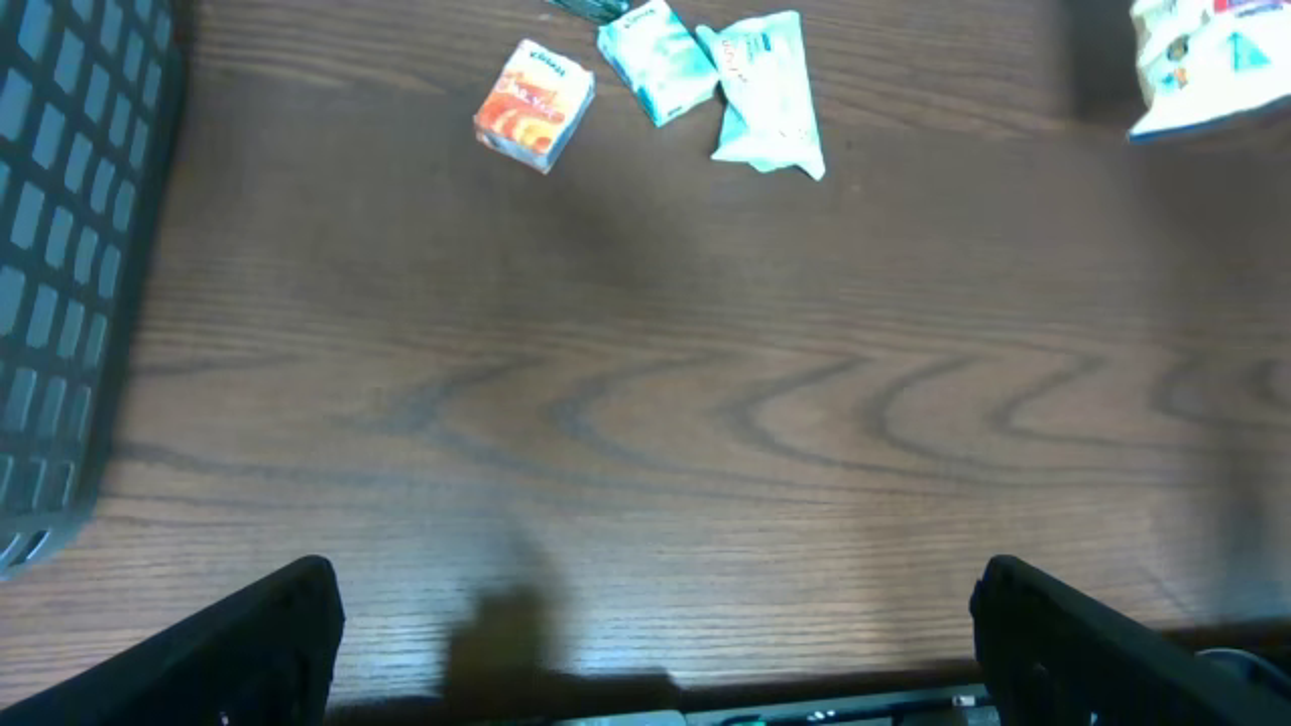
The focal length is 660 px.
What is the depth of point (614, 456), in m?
0.408
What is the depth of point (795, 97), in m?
0.451
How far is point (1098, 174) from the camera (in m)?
0.524
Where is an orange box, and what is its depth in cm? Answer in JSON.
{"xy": [545, 89], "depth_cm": 42.1}
